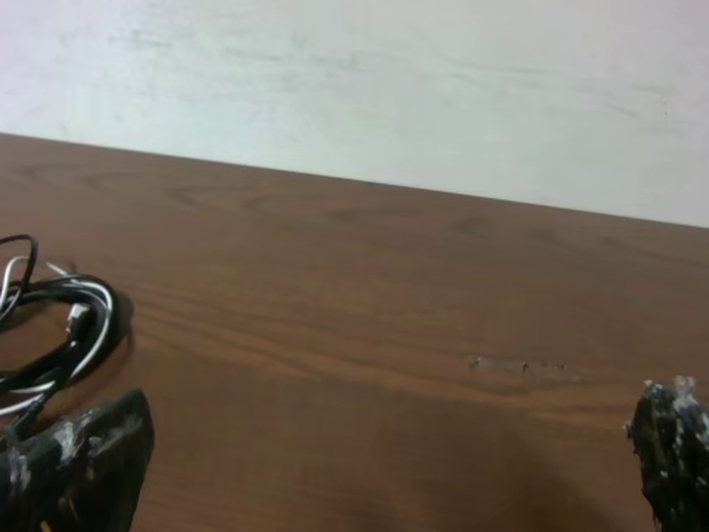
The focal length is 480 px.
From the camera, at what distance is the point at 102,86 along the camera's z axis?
62.9 cm

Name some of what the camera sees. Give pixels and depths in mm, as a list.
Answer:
- coil [90,343]: 327 mm

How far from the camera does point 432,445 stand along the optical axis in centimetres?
28.4

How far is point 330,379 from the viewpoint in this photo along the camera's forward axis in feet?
1.072

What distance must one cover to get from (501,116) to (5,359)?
1.658 ft

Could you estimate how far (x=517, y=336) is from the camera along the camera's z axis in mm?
369

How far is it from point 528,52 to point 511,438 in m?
0.402

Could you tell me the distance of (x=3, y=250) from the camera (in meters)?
0.447

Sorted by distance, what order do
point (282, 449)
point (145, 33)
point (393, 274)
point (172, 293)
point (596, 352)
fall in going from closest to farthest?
point (282, 449), point (596, 352), point (172, 293), point (393, 274), point (145, 33)

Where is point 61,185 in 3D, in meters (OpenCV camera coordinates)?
(-0.336, -0.093, 0.568)

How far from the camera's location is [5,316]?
35.2 cm

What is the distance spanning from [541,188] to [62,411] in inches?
20.32

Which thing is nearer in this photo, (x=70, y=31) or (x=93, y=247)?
(x=93, y=247)

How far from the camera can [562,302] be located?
16.07 inches

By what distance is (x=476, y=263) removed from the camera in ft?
1.492

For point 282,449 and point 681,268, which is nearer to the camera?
point 282,449

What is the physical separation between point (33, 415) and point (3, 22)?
1.857 feet

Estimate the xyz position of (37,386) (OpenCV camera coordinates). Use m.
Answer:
(-0.190, 0.072, 0.299)
